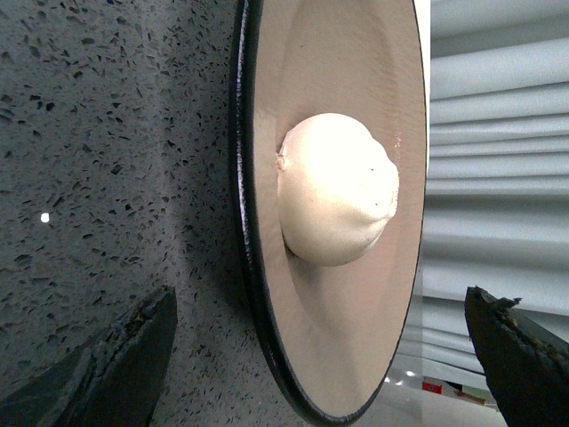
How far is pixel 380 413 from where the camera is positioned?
380 mm

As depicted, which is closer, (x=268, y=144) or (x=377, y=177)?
(x=268, y=144)

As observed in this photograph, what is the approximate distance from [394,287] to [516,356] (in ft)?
0.46

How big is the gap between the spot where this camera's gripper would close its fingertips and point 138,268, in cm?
5.3

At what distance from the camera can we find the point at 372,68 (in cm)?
20.0

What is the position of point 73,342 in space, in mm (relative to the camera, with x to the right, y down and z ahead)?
(-54, 32, 90)

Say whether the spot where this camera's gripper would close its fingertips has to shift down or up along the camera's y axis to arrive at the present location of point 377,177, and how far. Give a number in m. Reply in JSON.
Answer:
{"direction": "up", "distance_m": 0.036}

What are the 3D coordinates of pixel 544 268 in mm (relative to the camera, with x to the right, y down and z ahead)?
(406, 79, 548)

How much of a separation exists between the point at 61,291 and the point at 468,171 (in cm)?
57.3

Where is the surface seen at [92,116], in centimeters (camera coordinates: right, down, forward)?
(-5.1, -2.7, 9.3)

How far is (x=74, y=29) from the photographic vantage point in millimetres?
88

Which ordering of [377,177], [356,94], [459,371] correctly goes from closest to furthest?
[377,177] → [356,94] → [459,371]

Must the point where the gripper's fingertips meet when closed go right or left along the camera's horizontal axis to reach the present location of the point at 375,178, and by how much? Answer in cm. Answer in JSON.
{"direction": "right", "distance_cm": 2.2}

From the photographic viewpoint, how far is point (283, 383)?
88 mm

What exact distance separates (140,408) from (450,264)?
0.63 metres

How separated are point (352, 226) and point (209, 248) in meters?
0.05

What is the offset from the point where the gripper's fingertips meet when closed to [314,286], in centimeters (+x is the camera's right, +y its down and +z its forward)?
(0.6, 0.9, 6.2)

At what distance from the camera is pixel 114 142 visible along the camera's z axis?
98 mm

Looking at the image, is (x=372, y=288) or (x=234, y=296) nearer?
(x=234, y=296)

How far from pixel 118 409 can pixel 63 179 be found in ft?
0.18

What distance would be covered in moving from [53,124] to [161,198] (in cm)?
3.7

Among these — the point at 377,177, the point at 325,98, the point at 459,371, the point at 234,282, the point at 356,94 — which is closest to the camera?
the point at 377,177

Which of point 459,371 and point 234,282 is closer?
point 234,282

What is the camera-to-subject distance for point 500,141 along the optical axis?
50.9 centimetres

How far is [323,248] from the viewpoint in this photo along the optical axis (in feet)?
0.40

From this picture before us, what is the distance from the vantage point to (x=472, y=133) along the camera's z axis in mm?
522

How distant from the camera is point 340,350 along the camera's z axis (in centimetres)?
14.9
